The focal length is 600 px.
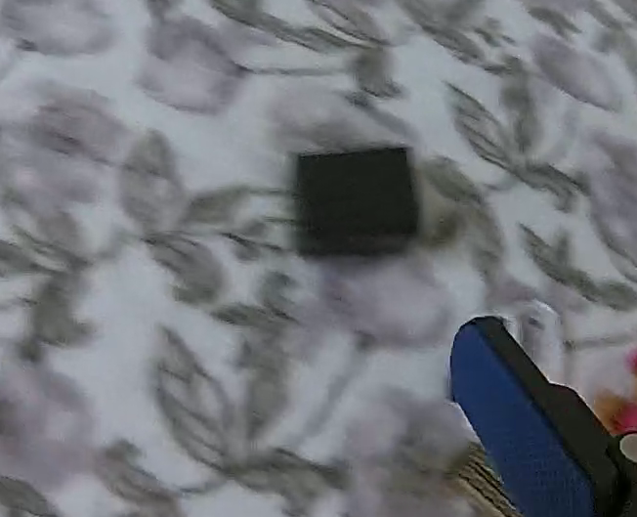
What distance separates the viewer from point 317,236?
238 millimetres

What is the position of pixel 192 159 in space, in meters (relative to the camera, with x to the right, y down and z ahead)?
(-0.055, -0.043, 0.259)

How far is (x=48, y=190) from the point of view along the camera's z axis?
23.9 cm

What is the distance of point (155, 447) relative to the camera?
0.220 meters

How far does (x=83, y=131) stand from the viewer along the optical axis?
25.1 centimetres

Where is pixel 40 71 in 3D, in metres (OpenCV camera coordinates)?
(-0.132, -0.087, 0.255)

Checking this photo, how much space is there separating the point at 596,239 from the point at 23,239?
279mm

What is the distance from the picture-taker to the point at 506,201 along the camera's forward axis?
29.1 centimetres

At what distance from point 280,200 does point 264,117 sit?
4.3cm

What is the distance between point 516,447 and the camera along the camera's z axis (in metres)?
0.096

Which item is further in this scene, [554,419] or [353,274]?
[353,274]

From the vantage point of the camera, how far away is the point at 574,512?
2.99 inches

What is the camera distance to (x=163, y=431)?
0.223 m

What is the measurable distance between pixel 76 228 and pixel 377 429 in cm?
15.1

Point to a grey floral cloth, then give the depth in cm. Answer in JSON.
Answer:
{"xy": [8, 65], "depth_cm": 25.2}

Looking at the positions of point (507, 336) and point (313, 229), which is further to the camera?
point (313, 229)

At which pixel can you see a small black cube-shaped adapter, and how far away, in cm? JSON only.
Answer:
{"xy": [355, 200], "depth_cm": 24.3}

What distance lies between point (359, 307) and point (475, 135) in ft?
0.366

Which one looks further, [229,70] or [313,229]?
[229,70]
